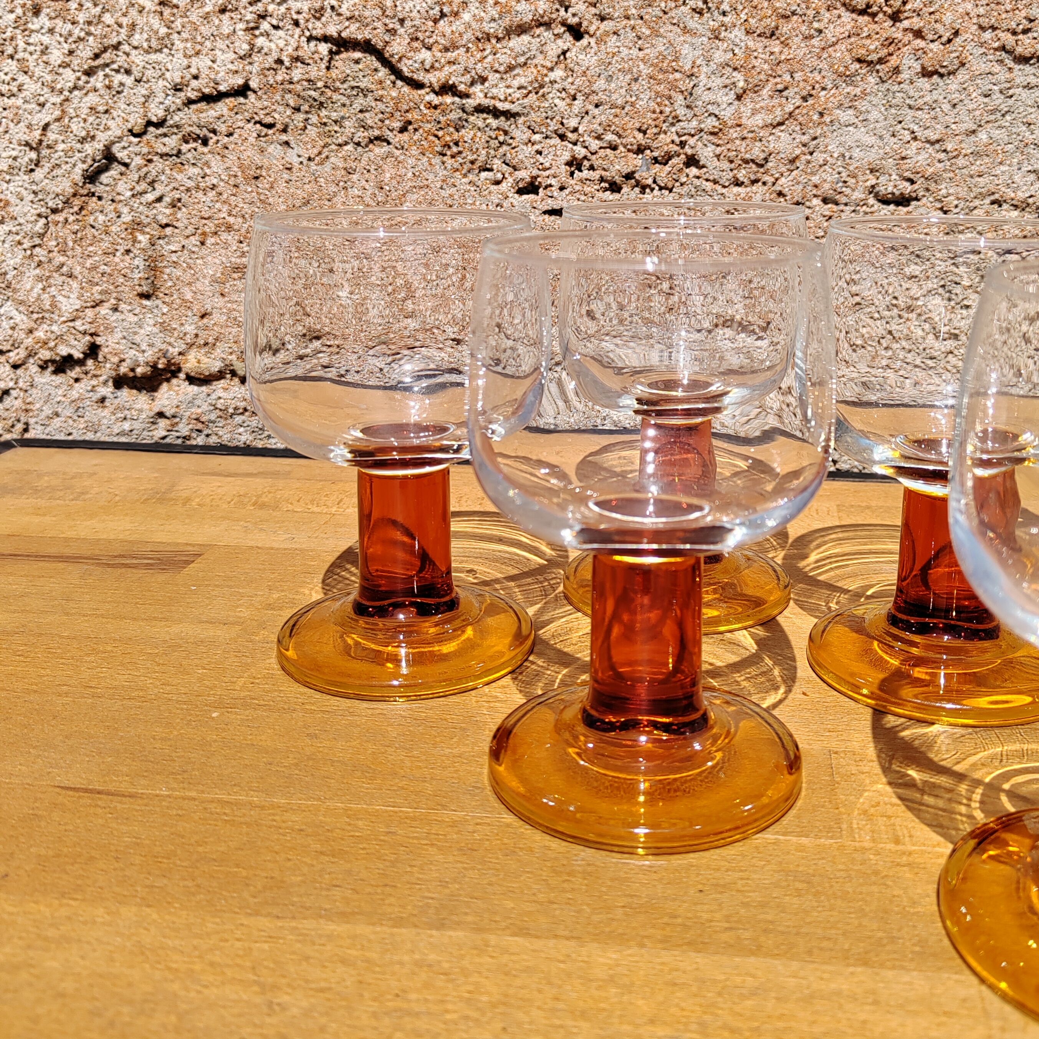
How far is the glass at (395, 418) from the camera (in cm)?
31.9
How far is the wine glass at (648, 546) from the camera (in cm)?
25.8
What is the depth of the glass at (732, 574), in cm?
35.8
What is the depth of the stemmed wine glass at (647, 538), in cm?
25.8
